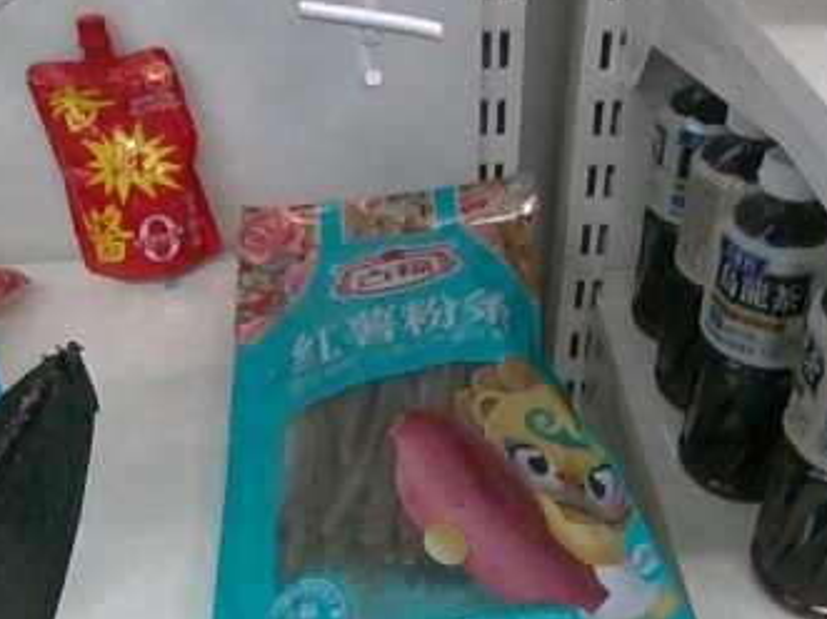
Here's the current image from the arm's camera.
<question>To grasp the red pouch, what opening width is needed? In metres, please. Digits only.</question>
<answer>0.091</answer>
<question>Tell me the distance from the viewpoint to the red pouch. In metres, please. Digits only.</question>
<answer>0.639</answer>
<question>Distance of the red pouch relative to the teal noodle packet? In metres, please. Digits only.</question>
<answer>0.311</answer>
